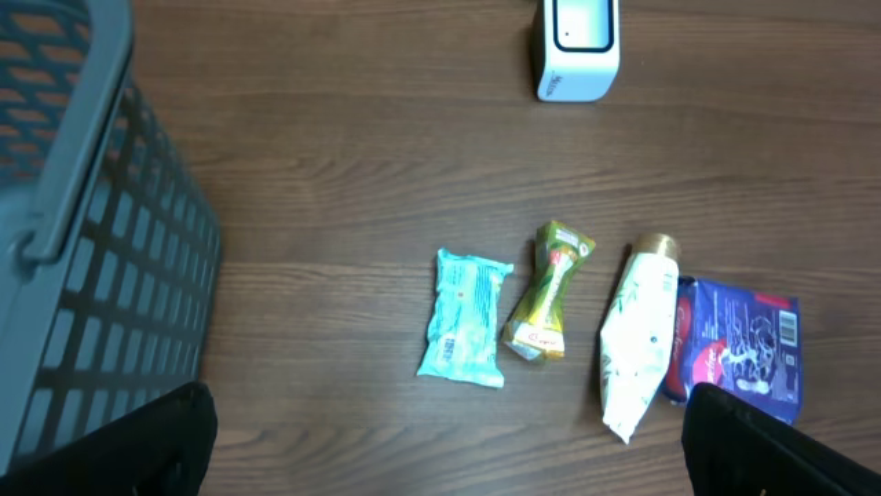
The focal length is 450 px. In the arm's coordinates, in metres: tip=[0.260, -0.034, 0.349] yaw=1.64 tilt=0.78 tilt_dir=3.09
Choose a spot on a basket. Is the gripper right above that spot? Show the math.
Basket: at (112, 232)
Spot straight below the gripper: (396, 400)
Offset right in the image: about -0.163 m
Offset up in the image: about 0.087 m
Image right, in the arm's axes = (cos(yaw), sin(yaw)) = (cos(1.64), sin(1.64)) = (-0.069, 0.998)
Image up, in the arm's axes = (-sin(yaw), cos(yaw)) = (-0.998, -0.069)
Move = offset right * image right + offset up * image up = -0.163 * (-0.069, 0.998) + 0.087 * (-0.998, -0.069) = (-0.076, -0.169) m
Target = tip + move = (0.260, -0.034) + (-0.076, -0.169) = (0.184, -0.203) m
Distance to move = sqrt((-0.076)^2 + (-0.169)^2) = 0.185 m
Lined up (within 0.02 m)? 0.185 >= 0.02, so no
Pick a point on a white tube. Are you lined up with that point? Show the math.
White tube: at (638, 328)
Spot straight below the gripper: (396, 400)
Offset right in the image: about 0.236 m
Offset up in the image: about 0.069 m
Image right, in the arm's axes = (cos(yaw), sin(yaw)) = (cos(1.64), sin(1.64)) = (-0.069, 0.998)
Image up, in the arm's axes = (-sin(yaw), cos(yaw)) = (-0.998, -0.069)
Move = offset right * image right + offset up * image up = 0.236 * (-0.069, 0.998) + 0.069 * (-0.998, -0.069) = (-0.085, 0.231) m
Target = tip + move = (0.260, -0.034) + (-0.085, 0.231) = (0.175, 0.197) m
Distance to move = sqrt((-0.085)^2 + 0.231^2) = 0.246 m
Lined up (within 0.02 m)? 0.246 >= 0.02, so no
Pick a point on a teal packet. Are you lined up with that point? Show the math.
Teal packet: at (463, 336)
Spot straight below the gripper: (396, 400)
Offset right in the image: about 0.061 m
Offset up in the image: about 0.059 m
Image right, in the arm's axes = (cos(yaw), sin(yaw)) = (cos(1.64), sin(1.64)) = (-0.069, 0.998)
Image up, in the arm's axes = (-sin(yaw), cos(yaw)) = (-0.998, -0.069)
Move = offset right * image right + offset up * image up = 0.061 * (-0.069, 0.998) + 0.059 * (-0.998, -0.069) = (-0.063, 0.057) m
Target = tip + move = (0.260, -0.034) + (-0.063, 0.057) = (0.197, 0.023) m
Distance to move = sqrt((-0.063)^2 + 0.057^2) = 0.085 m
Lined up (within 0.02 m)? 0.085 >= 0.02, so no
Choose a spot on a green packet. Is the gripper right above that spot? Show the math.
Green packet: at (565, 247)
Spot straight below the gripper: (396, 400)
Offset right in the image: about 0.156 m
Offset up in the image: about 0.142 m
Image right, in the arm's axes = (cos(yaw), sin(yaw)) = (cos(1.64), sin(1.64)) = (-0.069, 0.998)
Image up, in the arm's axes = (-sin(yaw), cos(yaw)) = (-0.998, -0.069)
Move = offset right * image right + offset up * image up = 0.156 * (-0.069, 0.998) + 0.142 * (-0.998, -0.069) = (-0.152, 0.146) m
Target = tip + move = (0.260, -0.034) + (-0.152, 0.146) = (0.108, 0.112) m
Distance to move = sqrt((-0.152)^2 + 0.146^2) = 0.211 m
Lined up (within 0.02 m)? 0.211 >= 0.02, so no
